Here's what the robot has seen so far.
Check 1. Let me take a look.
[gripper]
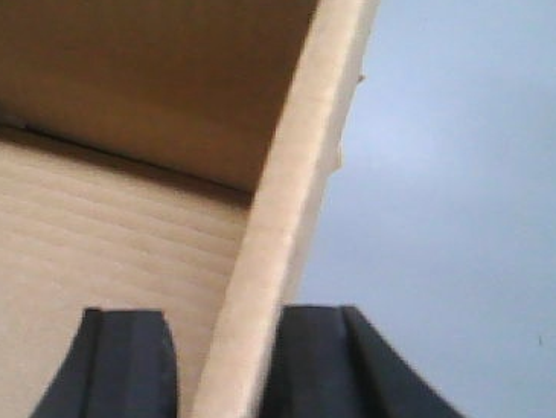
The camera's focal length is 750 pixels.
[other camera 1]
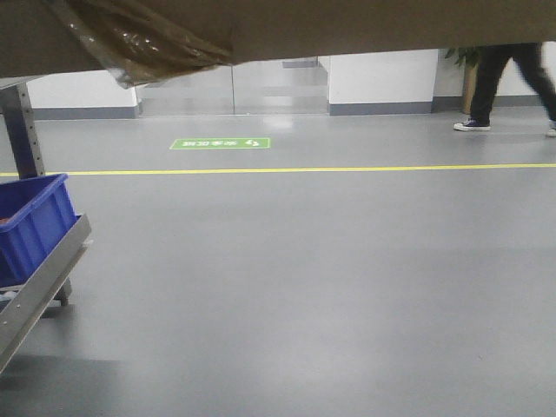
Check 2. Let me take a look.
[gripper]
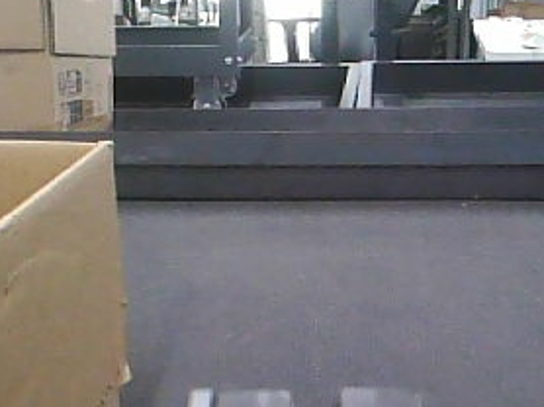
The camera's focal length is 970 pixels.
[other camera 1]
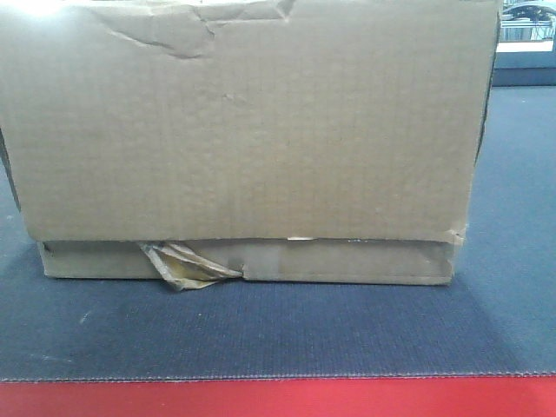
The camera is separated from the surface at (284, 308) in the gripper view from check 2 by 796 mm.
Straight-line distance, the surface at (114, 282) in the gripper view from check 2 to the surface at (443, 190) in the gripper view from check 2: 546 mm.
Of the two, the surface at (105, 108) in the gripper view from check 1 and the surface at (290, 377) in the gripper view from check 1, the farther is the surface at (105, 108) in the gripper view from check 1.
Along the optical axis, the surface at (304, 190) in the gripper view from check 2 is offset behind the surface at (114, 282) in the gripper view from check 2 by 486 mm.
